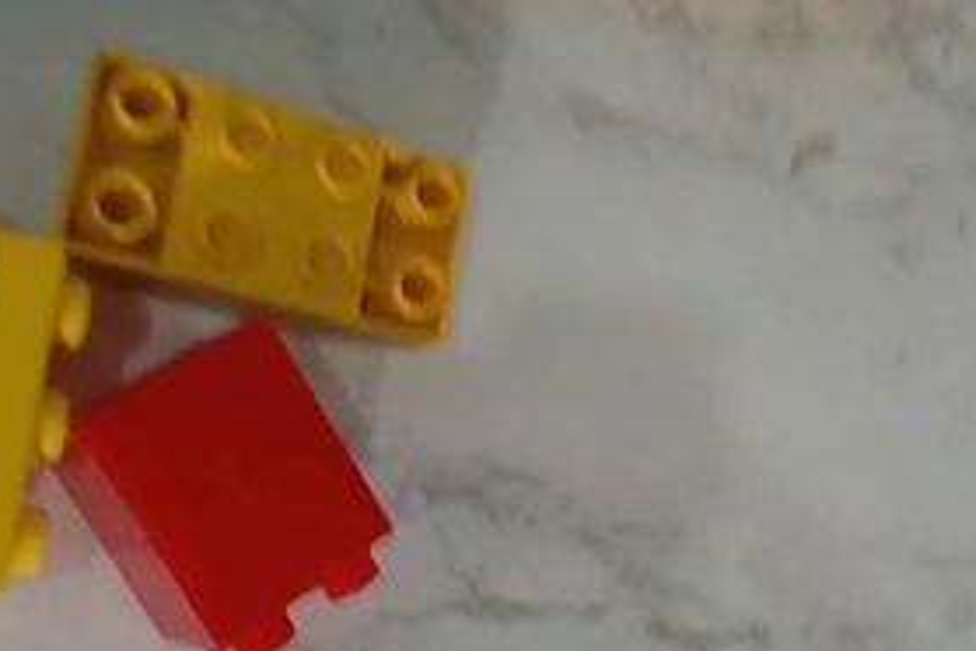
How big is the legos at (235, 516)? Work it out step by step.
Actual size ≈ 4.0 cm
Edge pixels: (148, 371), (292, 611)
Size in the image = √((292 − 148)² + (611 − 371)²) = 280 px
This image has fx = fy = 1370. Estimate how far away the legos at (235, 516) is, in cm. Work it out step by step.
Depth = focal length × actual size ÷ size in the image = 1370 × 4.0 ÷ 280 = 19.6 cm
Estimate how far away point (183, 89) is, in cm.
20.9
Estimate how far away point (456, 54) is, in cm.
25.8
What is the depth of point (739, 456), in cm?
28.6
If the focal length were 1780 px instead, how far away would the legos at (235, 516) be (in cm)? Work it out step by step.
Depth = focal length × actual size ÷ size in the image = 1780 × 4.0 ÷ 280 = 25.4 cm
